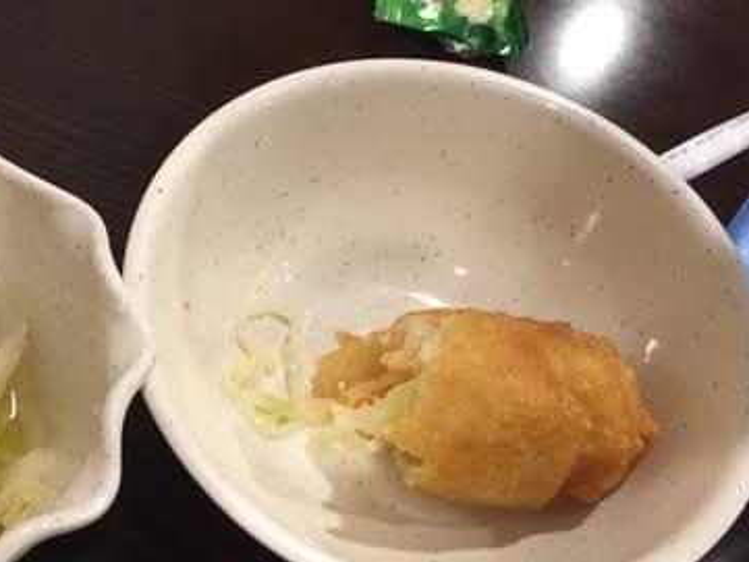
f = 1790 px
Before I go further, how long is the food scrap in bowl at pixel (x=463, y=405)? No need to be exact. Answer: 4in
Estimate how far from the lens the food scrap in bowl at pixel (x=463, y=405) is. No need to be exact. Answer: 15in
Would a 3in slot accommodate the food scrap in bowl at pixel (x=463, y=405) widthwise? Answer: yes
